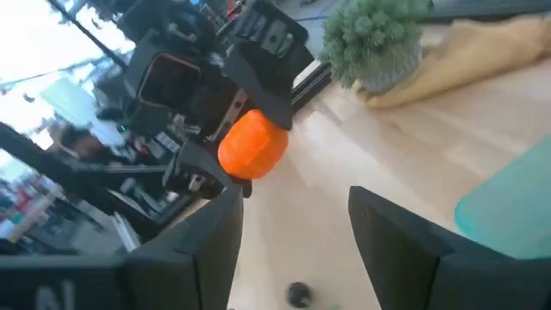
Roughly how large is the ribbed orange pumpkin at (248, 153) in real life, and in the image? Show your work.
Actual size ~ 4.6 cm
Edge pixels: (232, 175), (271, 122)
Apparent size = sqrt((271 - 232)**2 + (175 - 122)**2) = 66 px
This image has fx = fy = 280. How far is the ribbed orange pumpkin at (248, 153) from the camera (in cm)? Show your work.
Depth = focal length * actual size / apparent size = 280 * 4.6 / 66 = 19.5 cm
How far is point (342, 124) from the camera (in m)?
0.461
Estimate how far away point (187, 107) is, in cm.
24.7
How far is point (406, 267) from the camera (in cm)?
7.2
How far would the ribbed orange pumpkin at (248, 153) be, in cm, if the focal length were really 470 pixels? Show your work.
Depth = focal length * actual size / apparent size = 470 * 4.6 / 66 = 32.8 cm
